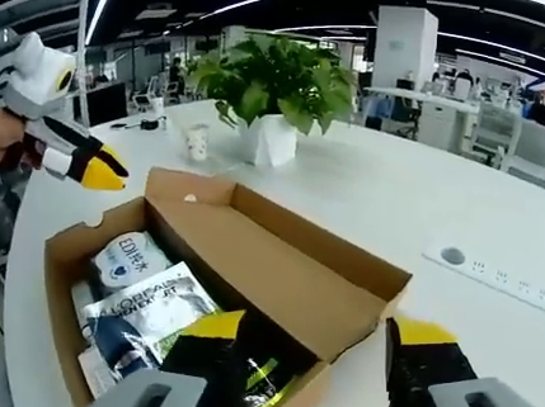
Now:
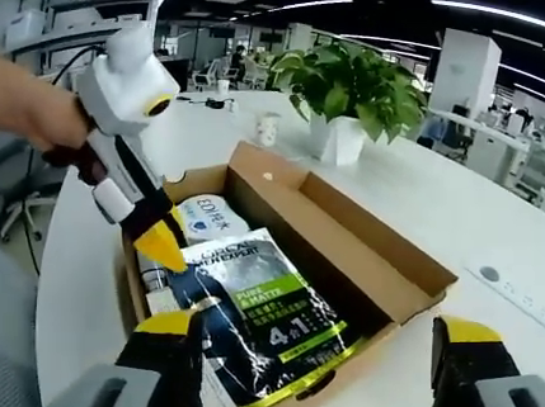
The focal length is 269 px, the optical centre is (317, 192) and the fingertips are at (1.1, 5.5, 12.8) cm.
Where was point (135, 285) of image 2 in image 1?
[65, 347]
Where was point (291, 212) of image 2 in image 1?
[211, 238]
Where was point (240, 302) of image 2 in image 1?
[161, 353]
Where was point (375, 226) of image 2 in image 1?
[312, 233]
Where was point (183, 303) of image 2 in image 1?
[110, 360]
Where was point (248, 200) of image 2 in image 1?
[166, 233]
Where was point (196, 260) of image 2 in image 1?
[115, 311]
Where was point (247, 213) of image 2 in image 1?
[168, 246]
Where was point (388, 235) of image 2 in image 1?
[327, 241]
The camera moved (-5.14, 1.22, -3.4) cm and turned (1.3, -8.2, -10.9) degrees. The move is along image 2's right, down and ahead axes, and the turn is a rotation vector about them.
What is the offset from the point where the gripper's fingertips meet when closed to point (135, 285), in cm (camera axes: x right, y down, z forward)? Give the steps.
Match in image 1: (65, 347)
Lens distortion: too large to triangulate
Depth: about 16.4 cm
Right of the camera: about -14.1 cm
Down from the camera: about 7.3 cm
Offset = (right, down, depth) - fingertips = (-14.1, 7.3, 16.4) - (1.1, 5.5, 12.8) = (-15.2, 1.8, 3.6) cm
Would the fingertips close on that exact spot? no
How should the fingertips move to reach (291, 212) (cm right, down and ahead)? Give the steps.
Match in image 1: (211, 238)
Lens distortion: too large to triangulate
Depth: about 31.4 cm
Right of the camera = (x - centre x) * depth / focal length = (291 - 317) * 31.4 / 269 = -3.0 cm
Down from the camera = (y - centre y) * depth / focal length = (212 - 192) * 31.4 / 269 = 2.3 cm
Offset = (right, down, depth) - fingertips = (-3.0, 2.3, 31.4) - (1.1, 5.5, 12.8) = (-4.1, -3.2, 18.6) cm
Would the fingertips close on that exact spot? no
